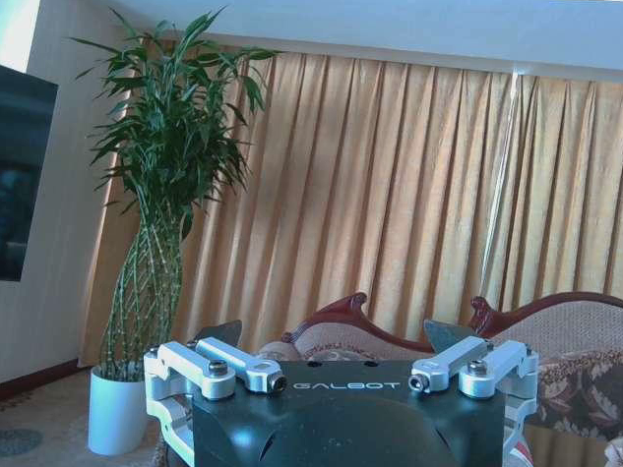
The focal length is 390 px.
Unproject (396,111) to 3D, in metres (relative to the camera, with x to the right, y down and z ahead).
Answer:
(0.542, -0.781, 2.481)

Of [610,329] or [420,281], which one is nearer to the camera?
[610,329]

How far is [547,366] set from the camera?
4.946 feet

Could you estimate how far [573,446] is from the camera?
597 millimetres

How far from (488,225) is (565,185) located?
0.534 meters

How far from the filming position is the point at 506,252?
2328 mm

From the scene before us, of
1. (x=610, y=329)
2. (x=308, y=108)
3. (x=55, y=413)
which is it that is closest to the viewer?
(x=610, y=329)

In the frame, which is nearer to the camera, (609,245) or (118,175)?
(118,175)

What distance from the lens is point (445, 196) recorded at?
7.886ft

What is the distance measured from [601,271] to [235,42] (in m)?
2.679

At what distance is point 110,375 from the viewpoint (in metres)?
1.835

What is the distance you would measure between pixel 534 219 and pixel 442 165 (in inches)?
25.46

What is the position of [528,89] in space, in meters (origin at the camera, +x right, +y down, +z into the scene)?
(1.350, -0.897, 2.400)

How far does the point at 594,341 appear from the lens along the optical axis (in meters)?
1.653

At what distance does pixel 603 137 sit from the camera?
233.4 centimetres

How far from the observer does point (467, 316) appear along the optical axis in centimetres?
228.8

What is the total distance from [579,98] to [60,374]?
3.688 metres

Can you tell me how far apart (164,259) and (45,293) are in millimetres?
1009

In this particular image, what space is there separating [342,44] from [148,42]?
1237 mm

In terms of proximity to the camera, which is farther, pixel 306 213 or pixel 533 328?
pixel 306 213

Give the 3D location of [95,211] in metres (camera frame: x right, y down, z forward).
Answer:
(-1.440, -0.145, 2.589)

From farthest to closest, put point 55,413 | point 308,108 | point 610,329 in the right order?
1. point 308,108
2. point 55,413
3. point 610,329

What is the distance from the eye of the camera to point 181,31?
8.128ft
